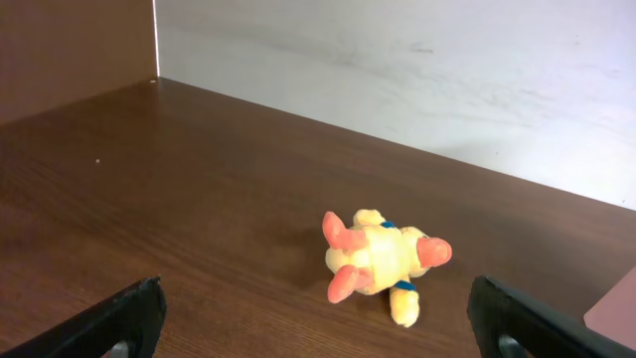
Prompt: Distance from camera: which is greater, the spot at (344, 111) or the spot at (308, 258)?
Response: spot at (344, 111)

Prompt: Distance from camera: which is greater, the spot at (54, 176) or the spot at (218, 58)?
Response: spot at (218, 58)

Prompt: Distance from camera: which is greater, the spot at (577, 132) or the spot at (87, 167)?
Response: spot at (577, 132)

Prompt: Estimate the real-world distance between the spot at (577, 132) and the spot at (241, 188). In centimetres, please.
Response: 54.2

Prompt: Estimate depth: the spot at (241, 188). In centimetres, please.
Response: 41.8

Prompt: Estimate the distance that separates the spot at (308, 258) and the spot at (87, 167). In centimetres, please.
Response: 30.1

